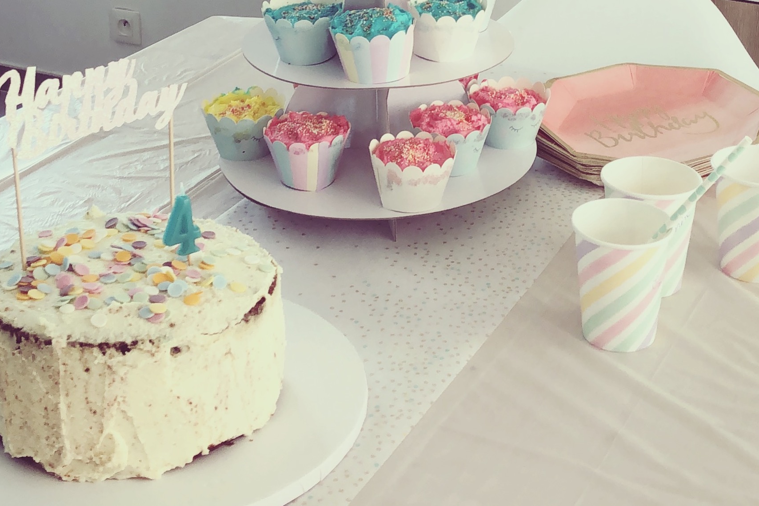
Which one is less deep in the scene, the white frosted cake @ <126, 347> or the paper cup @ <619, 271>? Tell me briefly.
The white frosted cake, it seems.

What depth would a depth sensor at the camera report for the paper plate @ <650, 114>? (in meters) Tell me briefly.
1.281 meters or so.

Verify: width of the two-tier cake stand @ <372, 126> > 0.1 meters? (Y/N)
Y

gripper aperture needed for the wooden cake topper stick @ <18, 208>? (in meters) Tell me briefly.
My estimate is 0.003 meters.

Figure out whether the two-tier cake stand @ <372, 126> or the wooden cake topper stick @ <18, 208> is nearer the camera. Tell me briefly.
The wooden cake topper stick, by the look of it.

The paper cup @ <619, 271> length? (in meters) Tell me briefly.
About 0.108 meters, I think.

